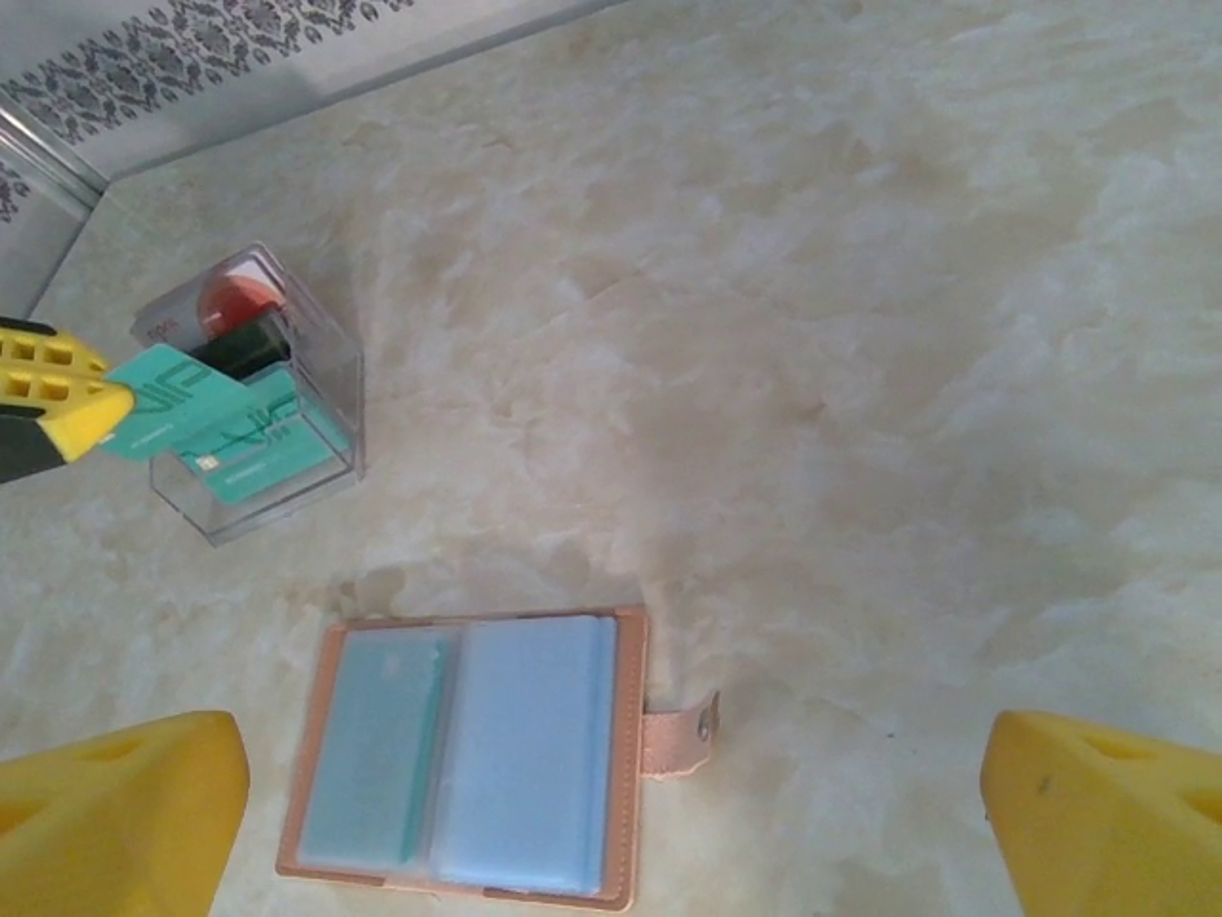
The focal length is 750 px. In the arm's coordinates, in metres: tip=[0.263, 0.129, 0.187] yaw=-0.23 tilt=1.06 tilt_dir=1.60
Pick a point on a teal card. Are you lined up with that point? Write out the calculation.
Teal card: at (189, 413)
Going straight down, the gripper lands at: (853, 853)
Error right in the picture ≈ -0.271 m
Error up in the picture ≈ 0.196 m
Picture right, in the arm's axes = (cos(yaw), sin(yaw)) = (cos(-0.23), sin(-0.23)) = (0.974, -0.228)
Picture up, in the arm's axes = (-sin(yaw), cos(yaw)) = (0.228, 0.974)
Move = error right × picture right + error up × picture up = -0.271 × (0.974, -0.228) + 0.196 × (0.228, 0.974) = (-0.219, 0.253) m
Goal = tip + move = (0.263, 0.129) + (-0.219, 0.253) = (0.044, 0.382) m
Distance to move = √((-0.219)² + 0.253²) = 0.335 m
Lined up (within 0.02 m)? 0.335 ≥ 0.02, so no
